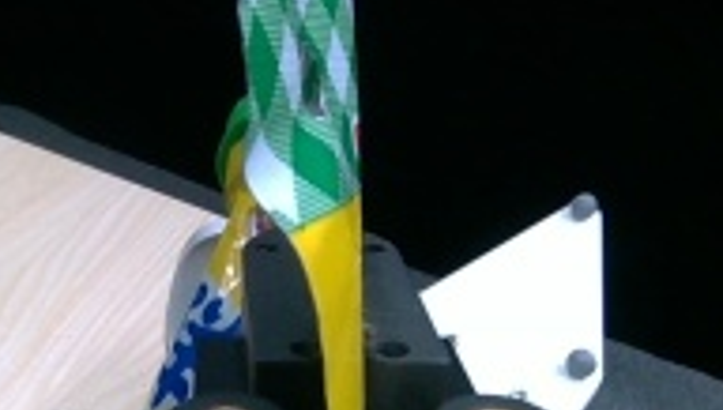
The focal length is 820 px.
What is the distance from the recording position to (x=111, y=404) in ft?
1.502

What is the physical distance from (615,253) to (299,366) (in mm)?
1458

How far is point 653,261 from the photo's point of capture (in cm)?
145.7

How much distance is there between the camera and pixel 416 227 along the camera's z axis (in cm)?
152.0

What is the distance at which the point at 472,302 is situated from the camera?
20.7cm

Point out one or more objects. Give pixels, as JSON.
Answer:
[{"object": "green strip", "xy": [299, 31]}]

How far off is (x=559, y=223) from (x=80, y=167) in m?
0.530

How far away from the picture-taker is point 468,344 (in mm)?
199

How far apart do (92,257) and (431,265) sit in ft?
3.416

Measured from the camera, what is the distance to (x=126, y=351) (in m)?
0.499

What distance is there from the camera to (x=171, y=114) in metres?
1.553

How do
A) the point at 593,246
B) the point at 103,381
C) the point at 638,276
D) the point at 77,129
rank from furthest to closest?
the point at 77,129 > the point at 638,276 > the point at 103,381 > the point at 593,246

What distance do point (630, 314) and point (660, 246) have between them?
5.78 inches

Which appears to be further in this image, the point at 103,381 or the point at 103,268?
the point at 103,268

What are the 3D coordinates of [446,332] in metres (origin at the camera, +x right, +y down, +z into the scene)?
(0.020, 0.031, 0.201)

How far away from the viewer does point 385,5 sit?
4.384 feet

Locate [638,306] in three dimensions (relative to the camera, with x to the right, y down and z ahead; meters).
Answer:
(0.476, 0.179, 1.504)

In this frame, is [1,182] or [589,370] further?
[1,182]
